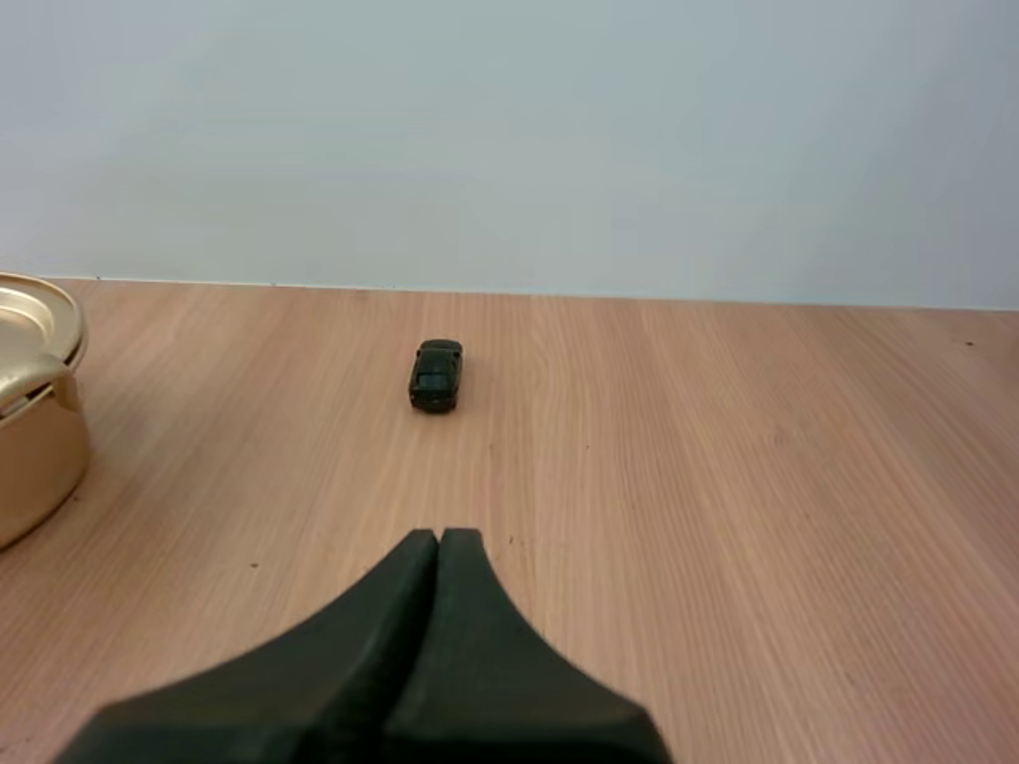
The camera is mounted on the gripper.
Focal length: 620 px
| the car measured width | 3 cm. |
